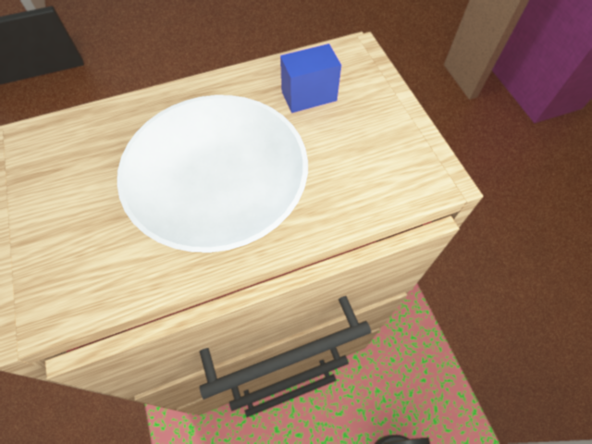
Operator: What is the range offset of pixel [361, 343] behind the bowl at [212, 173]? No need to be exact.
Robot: 33 cm farther.
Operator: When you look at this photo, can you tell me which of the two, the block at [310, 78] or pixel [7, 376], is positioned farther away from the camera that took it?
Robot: Pixel [7, 376].
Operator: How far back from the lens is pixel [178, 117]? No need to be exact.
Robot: The camera is 30 cm from pixel [178, 117].
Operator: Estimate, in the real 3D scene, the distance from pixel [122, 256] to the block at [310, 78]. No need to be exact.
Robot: About 18 cm.
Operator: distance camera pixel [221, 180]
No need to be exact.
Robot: Around 30 cm.
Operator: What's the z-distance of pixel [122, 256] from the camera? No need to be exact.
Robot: Estimated at 27 cm.
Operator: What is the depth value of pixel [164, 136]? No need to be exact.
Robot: About 30 cm.
